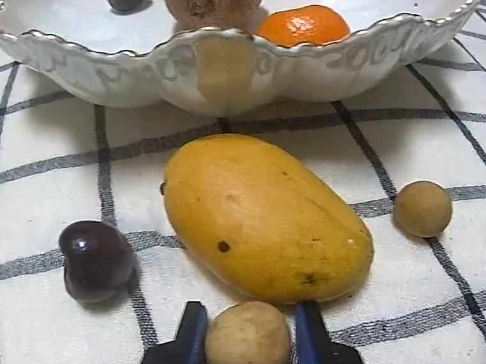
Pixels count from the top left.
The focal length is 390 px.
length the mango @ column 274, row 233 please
7.3cm.

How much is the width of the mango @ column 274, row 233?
4.5cm.

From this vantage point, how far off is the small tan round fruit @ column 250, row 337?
10.4cm.

